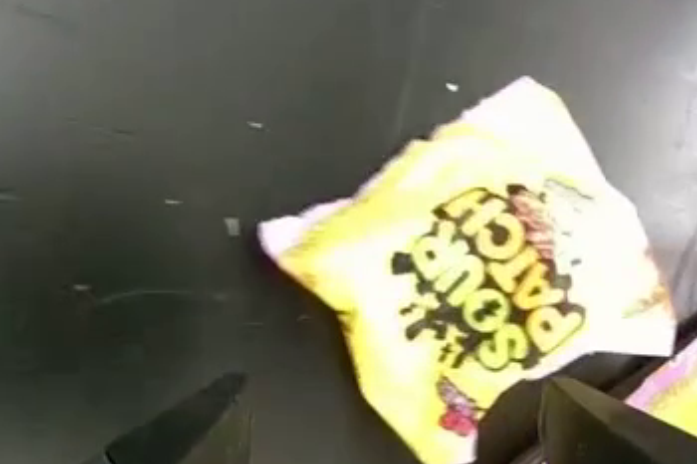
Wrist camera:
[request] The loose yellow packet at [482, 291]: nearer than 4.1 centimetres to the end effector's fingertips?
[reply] yep
